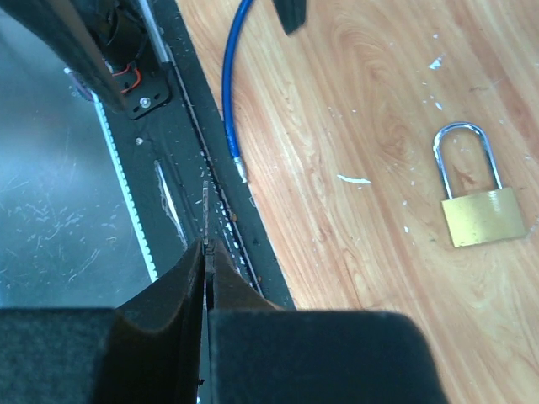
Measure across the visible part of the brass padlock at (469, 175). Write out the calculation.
True size ≈ 11.5 cm
Edges: (452, 123), (491, 241)
Apparent size = √((491 − 452)² + (241 − 123)²) = 124 px
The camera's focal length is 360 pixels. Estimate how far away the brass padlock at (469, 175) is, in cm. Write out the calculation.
Distance from the camera = focal length × true size ÷ apparent size = 360 × 11.5 ÷ 124 = 33.4 cm
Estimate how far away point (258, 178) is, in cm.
42.5
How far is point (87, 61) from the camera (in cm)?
11.8
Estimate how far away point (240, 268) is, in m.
0.430
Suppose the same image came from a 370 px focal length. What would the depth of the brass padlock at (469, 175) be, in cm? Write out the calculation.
Distance from the camera = focal length × true size ÷ apparent size = 370 × 11.5 ÷ 124 = 34.3 cm
